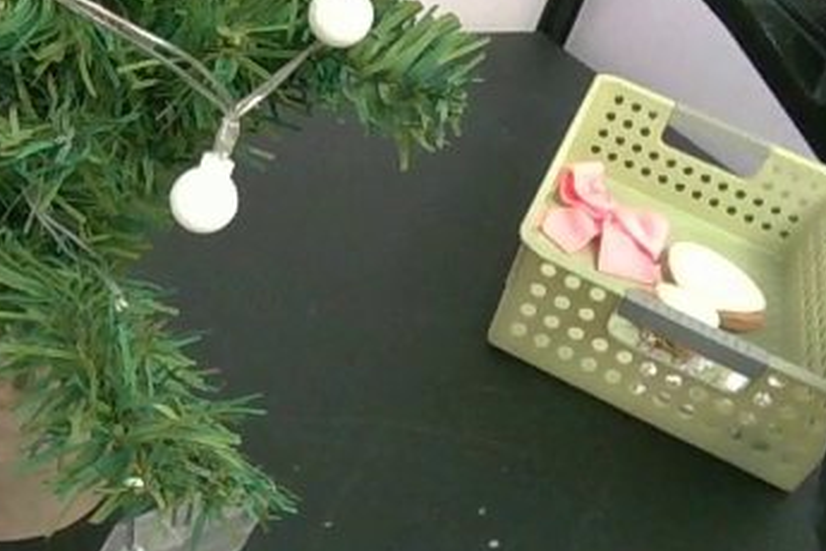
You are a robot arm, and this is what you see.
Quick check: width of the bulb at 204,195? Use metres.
0.015 metres
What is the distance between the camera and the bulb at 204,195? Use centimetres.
21.4 centimetres
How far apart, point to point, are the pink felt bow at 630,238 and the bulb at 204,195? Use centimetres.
52.7 centimetres
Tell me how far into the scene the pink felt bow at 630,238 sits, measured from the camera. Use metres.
0.689 metres
